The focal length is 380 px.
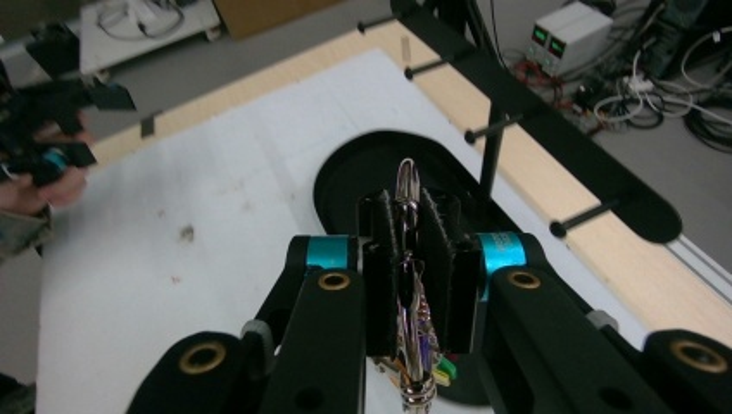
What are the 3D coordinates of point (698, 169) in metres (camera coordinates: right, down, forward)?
(1.036, -0.114, 1.160)

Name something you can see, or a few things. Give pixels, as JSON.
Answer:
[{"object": "thin wire ring", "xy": [408, 259]}]

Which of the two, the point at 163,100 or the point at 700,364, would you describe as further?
the point at 163,100

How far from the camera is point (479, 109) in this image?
476 millimetres

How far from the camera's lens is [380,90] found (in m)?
0.516

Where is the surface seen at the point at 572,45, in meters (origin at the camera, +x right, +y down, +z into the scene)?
(0.743, -0.579, 1.340)

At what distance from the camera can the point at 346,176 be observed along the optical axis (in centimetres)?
43.8

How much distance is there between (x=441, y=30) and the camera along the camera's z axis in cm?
25.7

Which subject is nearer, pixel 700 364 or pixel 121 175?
pixel 700 364

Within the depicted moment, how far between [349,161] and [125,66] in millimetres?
1961

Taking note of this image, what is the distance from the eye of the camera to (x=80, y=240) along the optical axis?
44.4 centimetres

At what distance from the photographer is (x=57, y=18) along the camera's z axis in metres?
2.081

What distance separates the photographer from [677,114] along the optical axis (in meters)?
1.275

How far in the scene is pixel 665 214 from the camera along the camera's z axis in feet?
0.515

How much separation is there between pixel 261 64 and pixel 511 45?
3.658 feet

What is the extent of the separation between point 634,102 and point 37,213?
1.630m

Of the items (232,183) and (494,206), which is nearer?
(494,206)

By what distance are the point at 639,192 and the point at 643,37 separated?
5.283 feet
